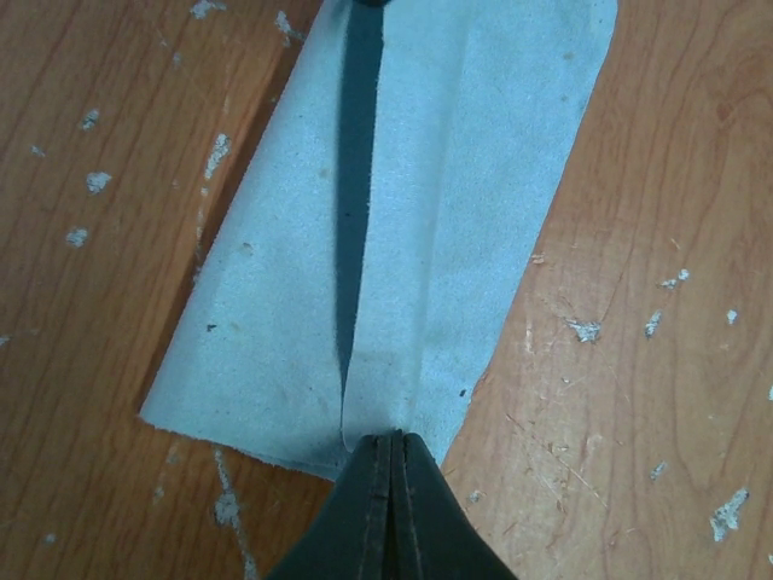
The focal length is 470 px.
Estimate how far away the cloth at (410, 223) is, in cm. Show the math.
Actual size ≈ 6.3 cm
Edges: (254, 156), (523, 272)
Apparent size = √((523 - 254)² + (272 - 156)²) = 293 px
Distance from the camera = focal length × actual size / apparent size = 470 × 6.3 / 293 = 10.1 cm
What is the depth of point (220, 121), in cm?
10.2
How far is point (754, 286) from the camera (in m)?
0.115
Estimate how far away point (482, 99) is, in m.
0.106
